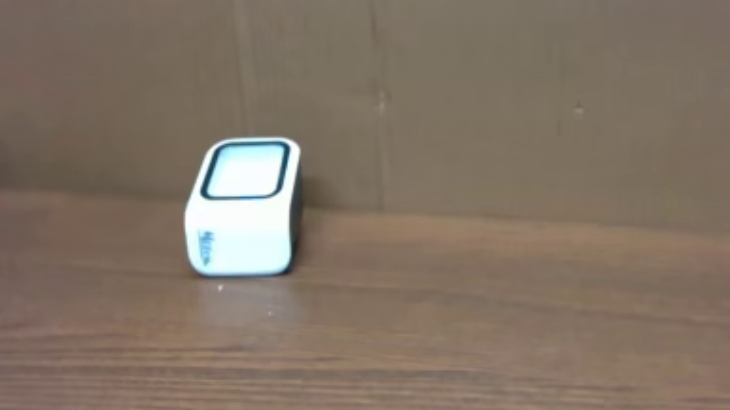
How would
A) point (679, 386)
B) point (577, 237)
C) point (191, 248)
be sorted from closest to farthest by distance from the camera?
point (679, 386) < point (191, 248) < point (577, 237)

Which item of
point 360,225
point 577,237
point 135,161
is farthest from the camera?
point 135,161

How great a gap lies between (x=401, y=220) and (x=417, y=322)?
0.192 m

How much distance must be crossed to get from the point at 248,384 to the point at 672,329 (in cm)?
30.1

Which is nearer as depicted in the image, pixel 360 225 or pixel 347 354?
pixel 347 354

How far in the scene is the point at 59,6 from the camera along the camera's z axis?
2.257ft

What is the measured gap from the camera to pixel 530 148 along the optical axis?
588 mm

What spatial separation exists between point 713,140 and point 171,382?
1.619ft

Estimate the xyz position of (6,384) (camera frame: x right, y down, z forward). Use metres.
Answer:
(-0.237, 0.120, 0.422)

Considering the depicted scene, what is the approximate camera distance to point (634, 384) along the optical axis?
37.4 centimetres

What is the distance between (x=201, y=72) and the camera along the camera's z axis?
666 millimetres

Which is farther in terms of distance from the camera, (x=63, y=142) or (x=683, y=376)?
(x=63, y=142)

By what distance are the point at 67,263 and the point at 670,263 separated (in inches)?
21.48

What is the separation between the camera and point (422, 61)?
1.935 ft

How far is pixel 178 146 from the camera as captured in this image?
0.708m

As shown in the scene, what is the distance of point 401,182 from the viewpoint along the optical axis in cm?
64.2

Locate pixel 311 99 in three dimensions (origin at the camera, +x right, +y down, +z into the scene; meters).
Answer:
(-0.053, -0.107, 0.639)

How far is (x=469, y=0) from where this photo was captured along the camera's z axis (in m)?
0.556

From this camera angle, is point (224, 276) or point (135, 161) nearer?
point (224, 276)

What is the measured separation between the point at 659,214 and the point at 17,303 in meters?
0.577

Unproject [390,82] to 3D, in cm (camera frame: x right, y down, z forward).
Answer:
(2.6, -12.0, 60.6)

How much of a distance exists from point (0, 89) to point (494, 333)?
0.647 meters

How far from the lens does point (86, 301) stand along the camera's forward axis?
0.521m
